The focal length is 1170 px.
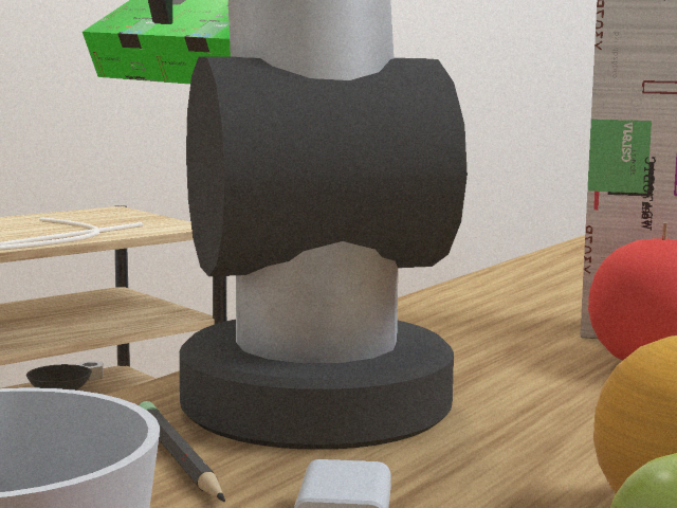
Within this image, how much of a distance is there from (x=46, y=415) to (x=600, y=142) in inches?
19.41

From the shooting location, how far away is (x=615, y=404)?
45.4cm

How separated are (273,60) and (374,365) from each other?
15.6 cm

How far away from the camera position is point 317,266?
56.7 cm

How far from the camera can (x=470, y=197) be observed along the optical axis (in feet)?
9.319

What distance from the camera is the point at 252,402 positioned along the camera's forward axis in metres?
0.554

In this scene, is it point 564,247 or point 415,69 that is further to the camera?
point 564,247

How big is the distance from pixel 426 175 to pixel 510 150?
7.528 feet

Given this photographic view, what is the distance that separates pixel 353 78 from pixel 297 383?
148 millimetres

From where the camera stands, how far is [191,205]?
0.622 metres

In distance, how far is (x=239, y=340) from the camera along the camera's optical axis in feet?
1.982

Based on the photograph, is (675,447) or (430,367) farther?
(430,367)

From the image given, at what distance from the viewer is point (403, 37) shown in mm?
2786

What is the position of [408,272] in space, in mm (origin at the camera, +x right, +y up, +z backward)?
(174, -46, -2886)

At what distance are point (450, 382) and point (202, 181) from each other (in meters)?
0.162

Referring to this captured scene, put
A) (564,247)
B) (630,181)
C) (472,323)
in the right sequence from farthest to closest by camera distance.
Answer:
(564,247) > (472,323) > (630,181)

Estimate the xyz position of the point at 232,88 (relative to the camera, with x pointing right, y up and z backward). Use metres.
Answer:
(-0.049, 0.077, -0.543)

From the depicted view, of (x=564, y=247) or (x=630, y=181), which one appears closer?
(x=630, y=181)

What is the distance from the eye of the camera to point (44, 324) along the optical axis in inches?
65.05

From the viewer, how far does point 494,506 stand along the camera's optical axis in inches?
19.29

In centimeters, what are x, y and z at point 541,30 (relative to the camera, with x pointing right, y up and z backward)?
(47.8, 52.8, -275.6)

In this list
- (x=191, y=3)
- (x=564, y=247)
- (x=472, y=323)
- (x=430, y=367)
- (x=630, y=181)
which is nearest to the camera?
(x=430, y=367)

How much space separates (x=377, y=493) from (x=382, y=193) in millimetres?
159
